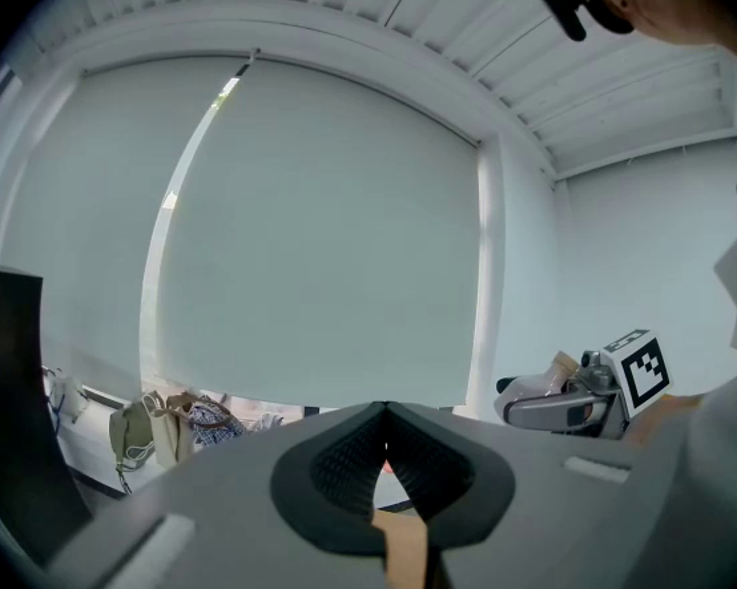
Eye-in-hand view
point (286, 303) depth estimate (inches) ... 33.8
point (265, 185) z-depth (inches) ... 32.6
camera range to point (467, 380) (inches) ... 44.8
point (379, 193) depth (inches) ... 39.6
